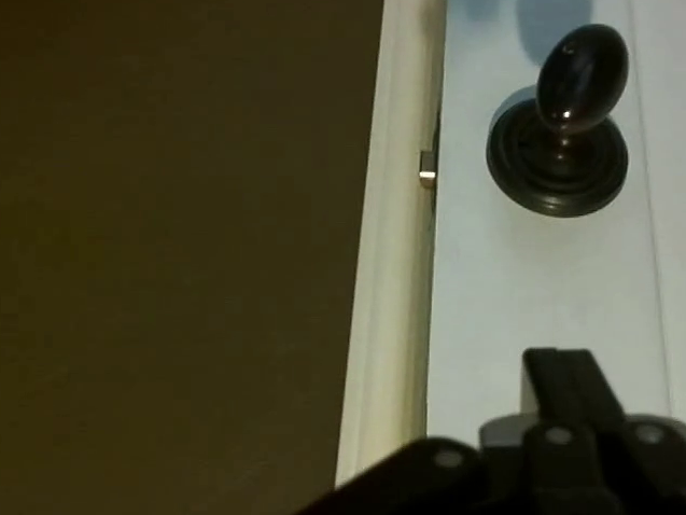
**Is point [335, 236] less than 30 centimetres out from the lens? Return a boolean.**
False

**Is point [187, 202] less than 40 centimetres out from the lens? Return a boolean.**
False

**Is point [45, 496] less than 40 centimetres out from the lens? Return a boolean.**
False

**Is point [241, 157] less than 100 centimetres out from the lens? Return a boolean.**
True

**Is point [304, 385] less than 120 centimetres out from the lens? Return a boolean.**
True

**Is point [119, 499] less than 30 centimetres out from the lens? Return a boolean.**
False

